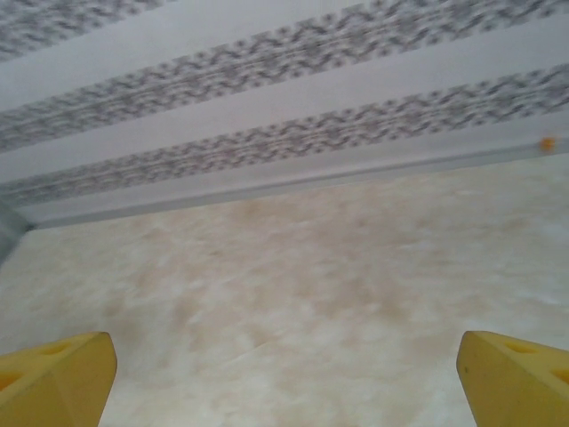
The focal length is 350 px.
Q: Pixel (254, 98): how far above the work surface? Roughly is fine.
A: about 15 centimetres
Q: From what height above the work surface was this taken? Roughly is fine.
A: about 38 centimetres
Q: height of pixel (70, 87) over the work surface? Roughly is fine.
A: about 24 centimetres
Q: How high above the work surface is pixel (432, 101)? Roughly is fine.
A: about 9 centimetres
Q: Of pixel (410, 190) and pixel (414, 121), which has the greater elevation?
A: pixel (414, 121)
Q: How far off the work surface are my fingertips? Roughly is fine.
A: about 30 centimetres
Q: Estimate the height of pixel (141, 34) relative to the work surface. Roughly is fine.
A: about 28 centimetres
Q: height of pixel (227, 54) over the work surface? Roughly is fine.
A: about 22 centimetres
